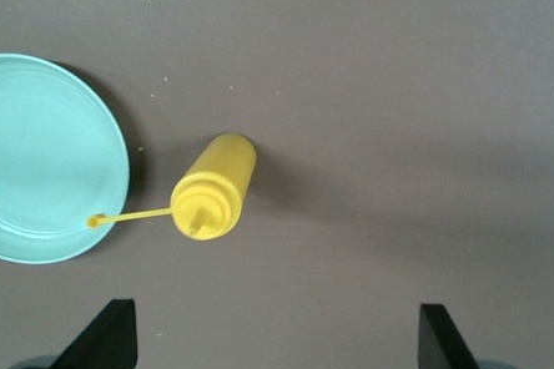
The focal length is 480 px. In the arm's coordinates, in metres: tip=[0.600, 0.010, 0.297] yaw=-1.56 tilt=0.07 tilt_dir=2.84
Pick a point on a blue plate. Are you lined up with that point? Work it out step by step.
Blue plate: at (20, 155)
Spot straight below the gripper: (305, 145)
Gap right in the image ~ -0.272 m
Gap up in the image ~ -0.005 m
Image right, in the arm's axes = (cos(yaw), sin(yaw)) = (cos(-1.56), sin(-1.56)) = (0.011, -1.000)
Image up, in the arm's axes = (-sin(yaw), cos(yaw)) = (1.000, 0.011)
Move = gap right * image right + gap up * image up = -0.272 * (0.011, -1.000) + (-0.005) * (1.000, 0.011) = (-0.008, 0.272) m
Goal = tip + move = (0.600, 0.010) + (-0.008, 0.272) = (0.592, 0.282) m
Length of the move = sqrt((-0.008)**2 + 0.272**2) = 0.272 m
Lined up (within 0.02 m)? 0.272 >= 0.02, so no
